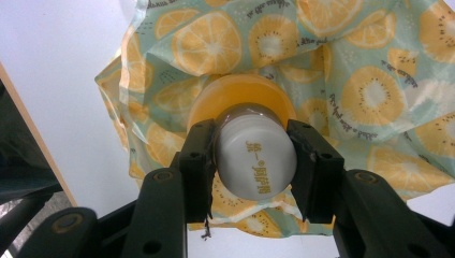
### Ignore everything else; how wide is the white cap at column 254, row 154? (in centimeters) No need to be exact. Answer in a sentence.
Width-wise, the white cap at column 254, row 154 comes in at 3 centimeters.

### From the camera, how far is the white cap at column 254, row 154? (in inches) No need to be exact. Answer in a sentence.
The white cap at column 254, row 154 has a depth from the camera of 3 inches.

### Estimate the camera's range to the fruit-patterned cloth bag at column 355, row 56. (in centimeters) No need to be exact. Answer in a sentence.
Seen from the camera, the fruit-patterned cloth bag at column 355, row 56 lies at a depth of 19 centimeters.

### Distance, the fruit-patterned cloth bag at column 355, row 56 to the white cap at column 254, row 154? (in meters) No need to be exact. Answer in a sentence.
The Euclidean distance from the fruit-patterned cloth bag at column 355, row 56 to the white cap at column 254, row 154 measures 0.15 meters.

